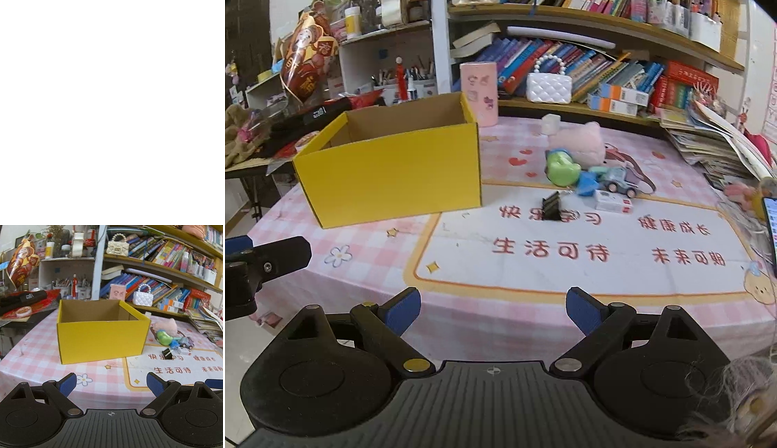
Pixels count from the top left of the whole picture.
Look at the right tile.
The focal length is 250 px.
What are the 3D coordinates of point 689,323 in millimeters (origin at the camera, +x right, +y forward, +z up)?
(69, 66, -33)

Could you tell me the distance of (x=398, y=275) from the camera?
0.839 feet

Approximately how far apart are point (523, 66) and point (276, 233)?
2.359ft

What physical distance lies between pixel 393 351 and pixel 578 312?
87 mm

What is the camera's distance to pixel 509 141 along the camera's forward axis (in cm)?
51.3

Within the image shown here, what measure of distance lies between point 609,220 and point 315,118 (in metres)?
0.773

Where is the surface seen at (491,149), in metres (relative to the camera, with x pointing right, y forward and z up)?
(0.000, 0.483, 0.153)

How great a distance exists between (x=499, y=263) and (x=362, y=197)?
189mm

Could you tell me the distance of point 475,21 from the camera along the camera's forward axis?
0.581m

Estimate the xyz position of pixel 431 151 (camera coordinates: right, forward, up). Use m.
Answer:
(-0.068, 0.276, 0.087)

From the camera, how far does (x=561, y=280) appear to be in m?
0.249

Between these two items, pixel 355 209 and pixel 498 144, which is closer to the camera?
pixel 355 209

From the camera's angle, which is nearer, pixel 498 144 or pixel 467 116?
pixel 467 116

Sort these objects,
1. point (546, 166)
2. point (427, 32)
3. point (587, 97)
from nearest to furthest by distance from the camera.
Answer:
1. point (546, 166)
2. point (587, 97)
3. point (427, 32)

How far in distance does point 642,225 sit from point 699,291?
122 mm

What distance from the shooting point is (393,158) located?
0.271 metres

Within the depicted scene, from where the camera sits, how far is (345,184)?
0.279 metres

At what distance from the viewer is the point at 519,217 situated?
1.071 feet

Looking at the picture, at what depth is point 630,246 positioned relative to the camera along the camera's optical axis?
28.1 centimetres

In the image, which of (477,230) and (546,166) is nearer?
(477,230)

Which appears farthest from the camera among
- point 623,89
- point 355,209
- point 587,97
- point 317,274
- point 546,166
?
point 587,97

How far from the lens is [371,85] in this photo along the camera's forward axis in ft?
2.611

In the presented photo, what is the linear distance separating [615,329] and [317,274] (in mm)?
309
